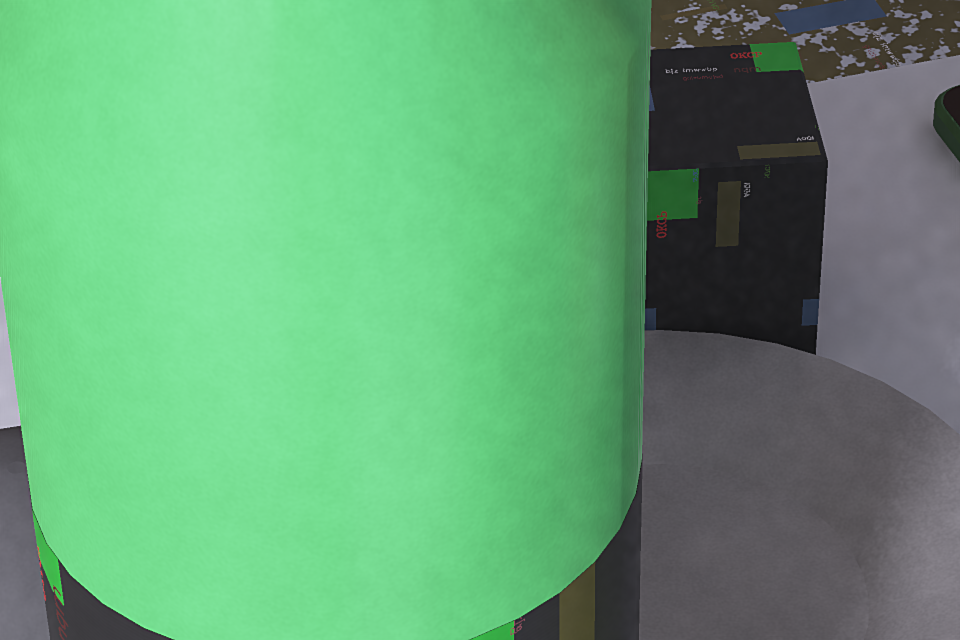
Query: depth of point (x=801, y=368)
Use a full sentence.
Result: Point (x=801, y=368) lies at roughly 0.688 meters from the camera.
Query: What distance separates point (x=771, y=495) from the camera? Use a full sentence.
Result: The distance between the lens and point (x=771, y=495) is 0.671 meters.
Query: Find the depth of point (x=769, y=503). Use a full sentence.
Result: Seen from the camera, point (x=769, y=503) lies at a depth of 0.669 meters.
Query: How far away from the viewer does point (x=353, y=219) sit? Use a full sentence.
Result: Looking through the camera, point (x=353, y=219) is about 0.374 meters away.
Query: What's the depth of point (x=644, y=595) in this frame? Use a full sentence.
Result: By my estimate, point (x=644, y=595) is 0.647 meters from the camera.
Query: Length of the straight line joining point (x=769, y=503) and point (x=771, y=495)? Use a full sentence.
Result: A string stretched from point (x=769, y=503) to point (x=771, y=495) would measure 0.003 meters.
Query: How far is point (x=220, y=601) from me, looking through this camera? Use a full sentence.
Result: Point (x=220, y=601) has a depth from the camera of 0.415 meters.
Query: What's the camera depth reading for point (x=425, y=8)? Use a full sentence.
Result: The camera is separated from point (x=425, y=8) by 0.370 meters.
